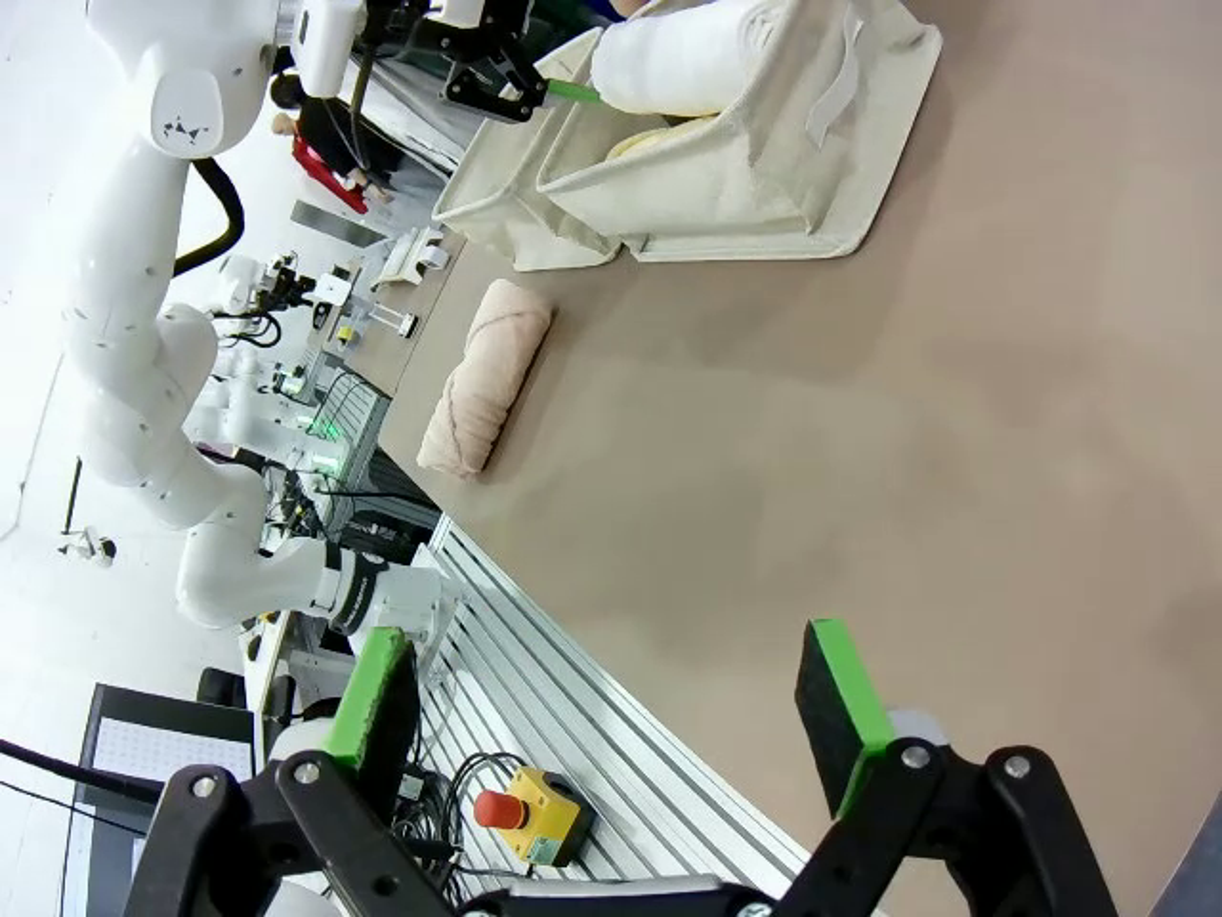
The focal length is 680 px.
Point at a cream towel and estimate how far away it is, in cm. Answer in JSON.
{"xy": [510, 323], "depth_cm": 68.8}
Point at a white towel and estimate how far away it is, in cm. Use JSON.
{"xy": [684, 62], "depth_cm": 38.0}
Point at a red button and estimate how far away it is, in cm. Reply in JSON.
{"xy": [499, 810], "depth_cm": 59.8}
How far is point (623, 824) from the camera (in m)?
0.596
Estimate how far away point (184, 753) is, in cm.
106.6
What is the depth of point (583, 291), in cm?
69.8
